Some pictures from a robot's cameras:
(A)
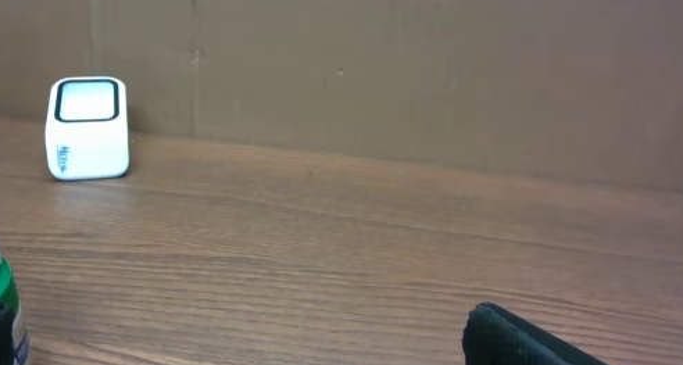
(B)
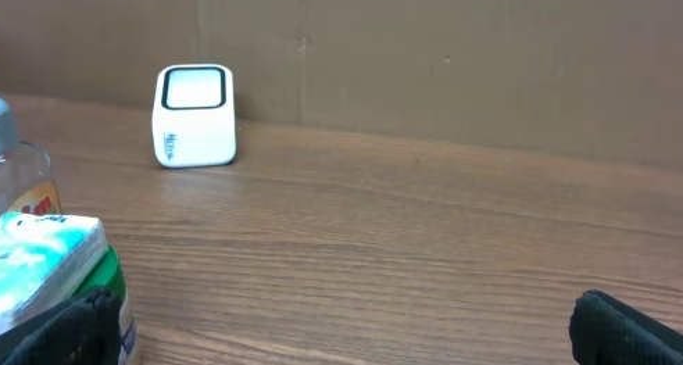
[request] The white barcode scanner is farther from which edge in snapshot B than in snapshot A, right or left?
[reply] left
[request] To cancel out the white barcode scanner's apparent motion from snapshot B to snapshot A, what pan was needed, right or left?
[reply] left
